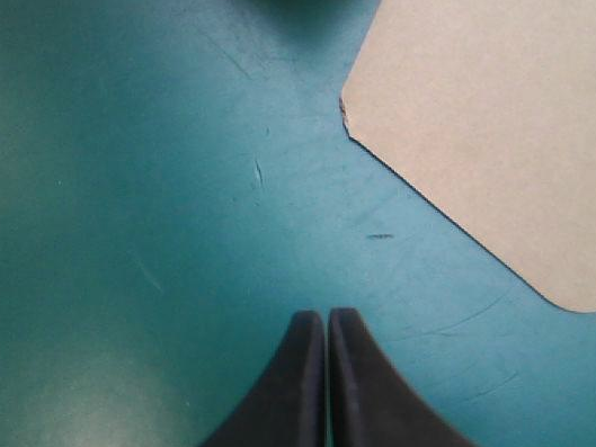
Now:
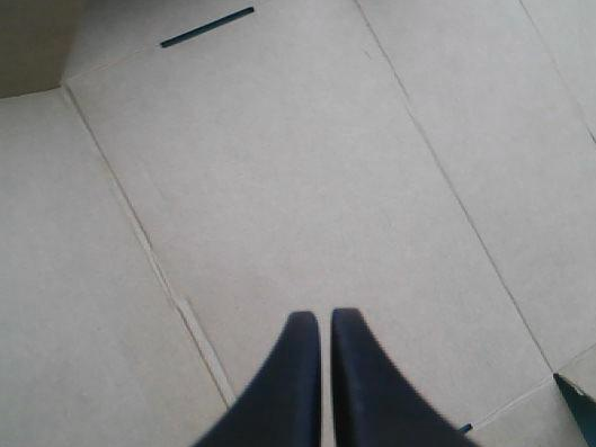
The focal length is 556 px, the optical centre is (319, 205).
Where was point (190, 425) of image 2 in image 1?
[203, 127]
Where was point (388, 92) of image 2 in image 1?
out of view
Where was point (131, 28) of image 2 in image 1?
out of view
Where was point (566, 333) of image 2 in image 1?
out of view
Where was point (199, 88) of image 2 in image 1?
out of view
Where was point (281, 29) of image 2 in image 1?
out of view
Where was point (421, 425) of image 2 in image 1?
on the gripper
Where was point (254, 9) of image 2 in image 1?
out of view
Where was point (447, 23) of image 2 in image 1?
out of view
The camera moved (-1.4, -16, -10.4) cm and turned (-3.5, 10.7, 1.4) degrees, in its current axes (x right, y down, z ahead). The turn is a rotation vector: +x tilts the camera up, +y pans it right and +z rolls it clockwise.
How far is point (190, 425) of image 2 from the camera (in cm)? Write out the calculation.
In image 1: (203, 127)
Lens distortion: small
With the camera's turn undone = (203, 127) rotated by (3.5, -10.7, -1.4) degrees = (84, 91)
Parallax in y = 91 - 425 = -334 px
Pixels from centre = 91 - 205 = -114 px
Depth = (focal length · move down - pixels from centre · move ahead) / parallax = (556 · (-16) - (-114) · (-10.4)) / (-334) = (-8896 - 1185.6) / (-334) = -10081.6 / (-334) = 30.2 cm
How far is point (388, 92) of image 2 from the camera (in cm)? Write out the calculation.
In image 1: out of view, so can't triangulate
Depth ≈ 34.6 cm
